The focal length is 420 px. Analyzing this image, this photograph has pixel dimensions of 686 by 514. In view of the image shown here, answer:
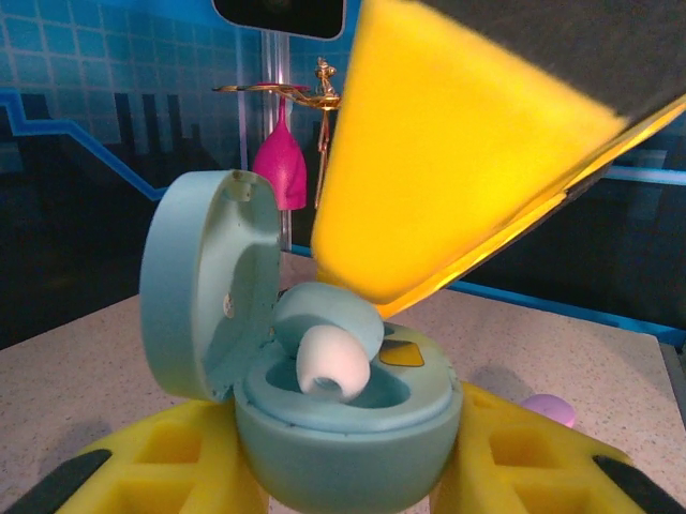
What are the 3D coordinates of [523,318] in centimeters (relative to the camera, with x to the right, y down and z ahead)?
(26.3, 9.1, 60.6)

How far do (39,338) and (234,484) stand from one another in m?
0.596

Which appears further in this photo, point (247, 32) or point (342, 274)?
point (247, 32)

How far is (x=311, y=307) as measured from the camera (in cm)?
6.6

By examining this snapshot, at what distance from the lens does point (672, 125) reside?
0.544 metres

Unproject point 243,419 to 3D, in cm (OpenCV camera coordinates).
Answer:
(-1.6, 2.6, 6.6)

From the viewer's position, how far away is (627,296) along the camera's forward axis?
0.625 m

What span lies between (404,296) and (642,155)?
26.05 inches

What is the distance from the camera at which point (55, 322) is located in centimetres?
54.9

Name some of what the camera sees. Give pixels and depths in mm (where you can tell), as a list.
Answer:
- lid [198, 284]
- light blue charging case [345, 434]: 59 mm

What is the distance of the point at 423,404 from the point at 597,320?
69.1 cm

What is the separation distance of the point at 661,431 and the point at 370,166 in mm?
491

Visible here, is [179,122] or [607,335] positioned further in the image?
[179,122]

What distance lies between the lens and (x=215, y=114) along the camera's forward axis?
726mm

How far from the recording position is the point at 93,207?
569mm

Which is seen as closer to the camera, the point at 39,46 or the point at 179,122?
the point at 39,46

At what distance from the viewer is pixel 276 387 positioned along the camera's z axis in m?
0.070

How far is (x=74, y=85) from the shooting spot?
52.0 cm
